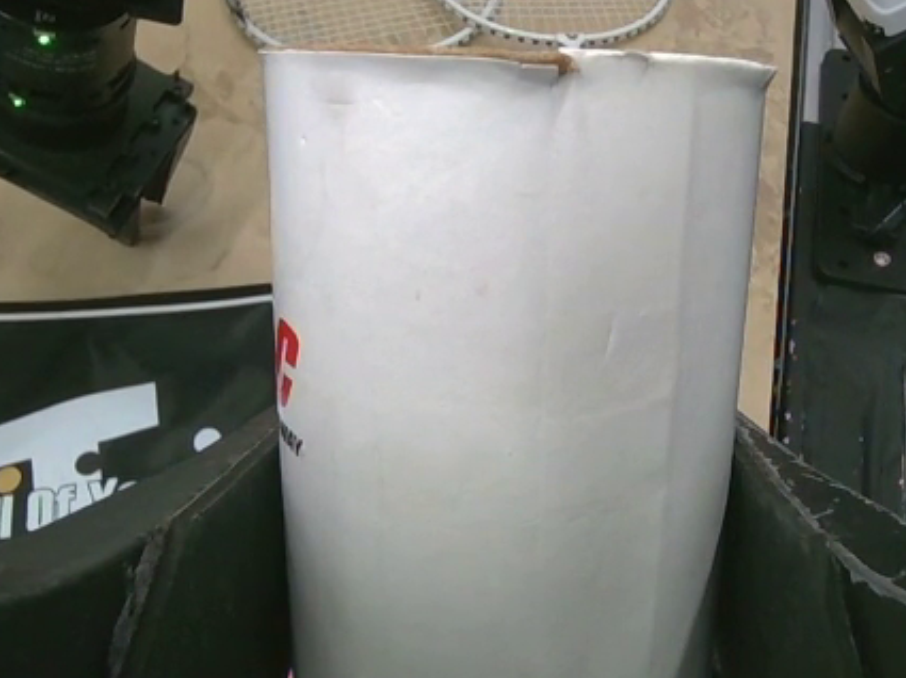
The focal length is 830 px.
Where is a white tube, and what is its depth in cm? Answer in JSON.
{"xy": [512, 241], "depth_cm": 8.0}
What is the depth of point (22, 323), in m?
0.417
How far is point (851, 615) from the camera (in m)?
0.071
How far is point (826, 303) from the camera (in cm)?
46.3
